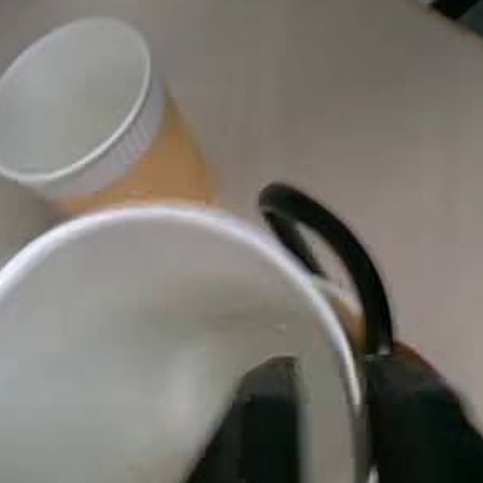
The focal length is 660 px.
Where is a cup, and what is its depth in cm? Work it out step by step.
Position in the image: (71, 94)
Opposite edges: (7, 178), (171, 97)
Apparent span = √((171 − 7)² + (178 − 97)²) = 183 px
Real span ≈ 6.7 cm
Depth = focal length × real span / apparent span = 660 × 6.7 / 183 = 24.2 cm
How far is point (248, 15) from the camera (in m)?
0.342
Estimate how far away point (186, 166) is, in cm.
27.4
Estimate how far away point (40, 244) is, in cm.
10.5
